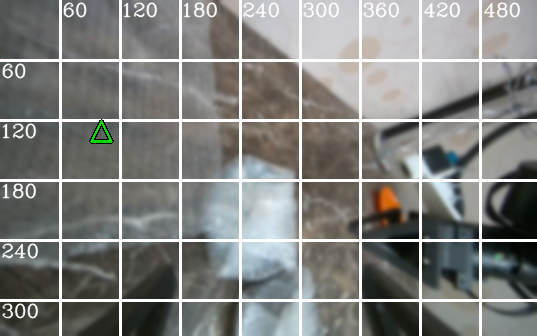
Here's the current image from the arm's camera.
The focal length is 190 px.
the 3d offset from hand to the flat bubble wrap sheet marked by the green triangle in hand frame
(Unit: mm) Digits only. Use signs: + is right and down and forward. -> [-166, -34, 123]
